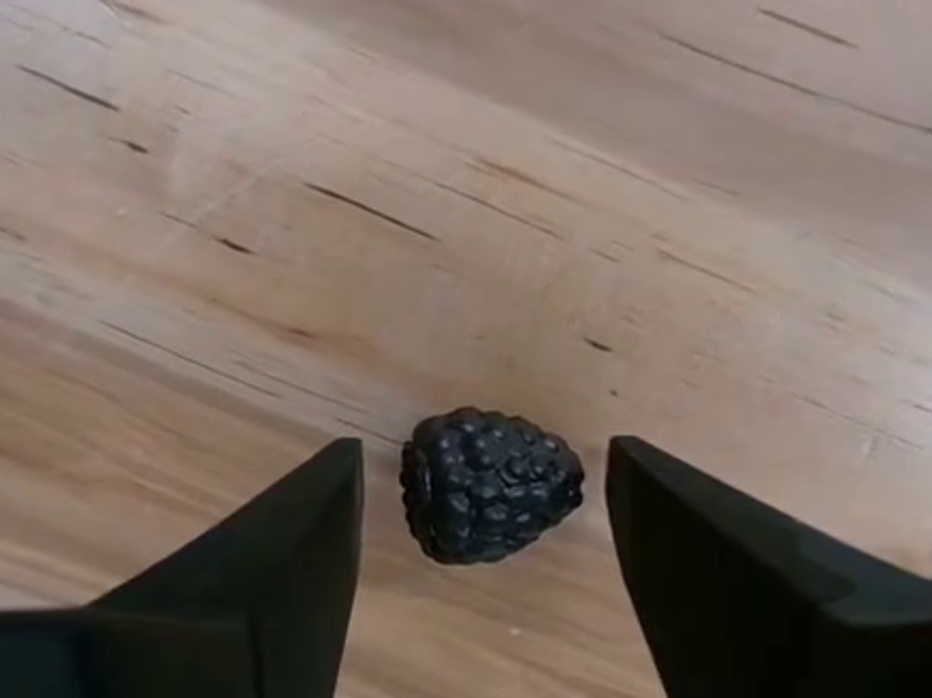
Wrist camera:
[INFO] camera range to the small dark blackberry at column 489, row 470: 9.8cm
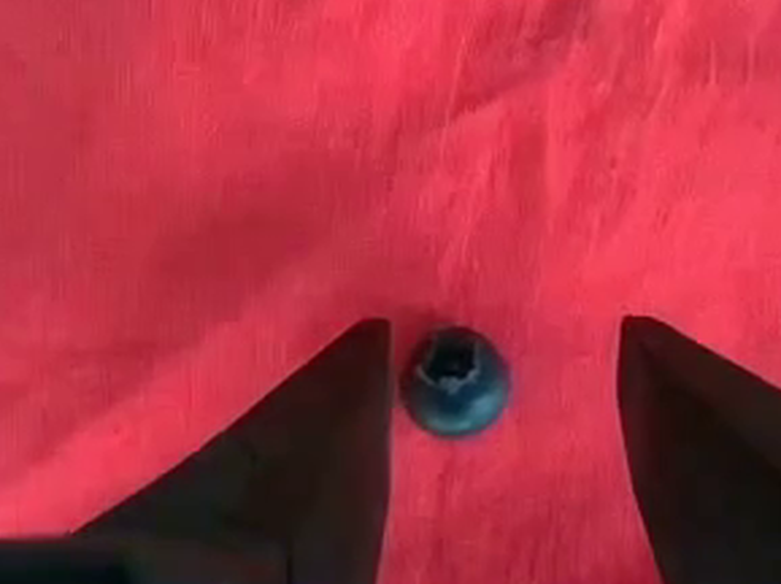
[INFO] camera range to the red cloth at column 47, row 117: 11.4cm
